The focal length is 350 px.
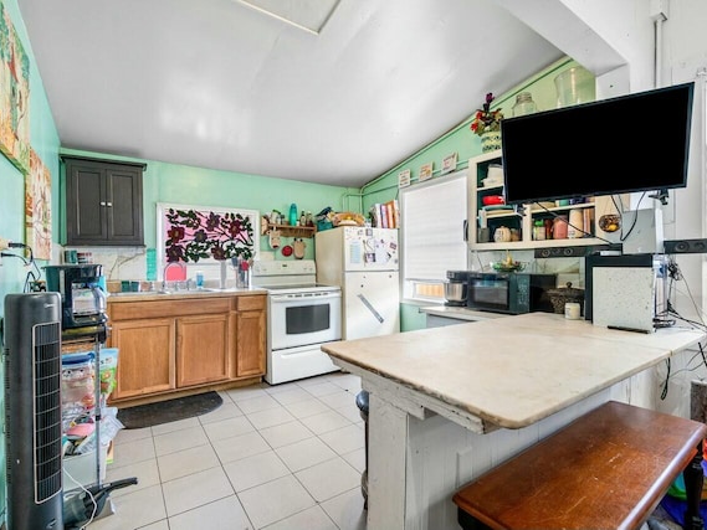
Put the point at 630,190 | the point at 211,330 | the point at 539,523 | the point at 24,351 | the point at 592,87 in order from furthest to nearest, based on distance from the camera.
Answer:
the point at 211,330 > the point at 592,87 > the point at 630,190 > the point at 24,351 > the point at 539,523

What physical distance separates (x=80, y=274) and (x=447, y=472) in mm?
1923

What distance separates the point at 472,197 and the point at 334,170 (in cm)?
188

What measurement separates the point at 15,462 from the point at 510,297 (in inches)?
108

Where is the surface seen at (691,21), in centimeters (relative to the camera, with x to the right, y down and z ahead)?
(203, -146, 205)

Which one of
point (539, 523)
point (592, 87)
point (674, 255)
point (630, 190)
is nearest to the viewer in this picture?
point (539, 523)

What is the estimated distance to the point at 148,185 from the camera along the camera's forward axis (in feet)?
11.6

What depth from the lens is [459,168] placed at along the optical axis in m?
3.50

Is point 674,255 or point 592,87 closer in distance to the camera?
point 674,255

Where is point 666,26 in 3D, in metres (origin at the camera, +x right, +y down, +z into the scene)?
(1.97, -1.50, 2.14)

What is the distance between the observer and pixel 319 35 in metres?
2.36

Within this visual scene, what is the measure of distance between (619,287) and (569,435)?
2.64ft

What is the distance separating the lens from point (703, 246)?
1.64 metres

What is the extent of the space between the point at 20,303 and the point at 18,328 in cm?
9

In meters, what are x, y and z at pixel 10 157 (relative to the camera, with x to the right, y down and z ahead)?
(-1.48, -0.47, 1.53)

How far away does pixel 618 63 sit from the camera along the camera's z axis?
2064 mm

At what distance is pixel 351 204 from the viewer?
4814 millimetres

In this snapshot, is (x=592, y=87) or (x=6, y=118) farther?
(x=592, y=87)

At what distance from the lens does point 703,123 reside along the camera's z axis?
79.1 inches

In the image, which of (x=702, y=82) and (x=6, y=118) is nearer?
(x=6, y=118)

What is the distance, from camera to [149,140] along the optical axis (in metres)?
3.24

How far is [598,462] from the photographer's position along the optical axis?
1100 millimetres

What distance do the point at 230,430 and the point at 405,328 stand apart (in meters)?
2.29
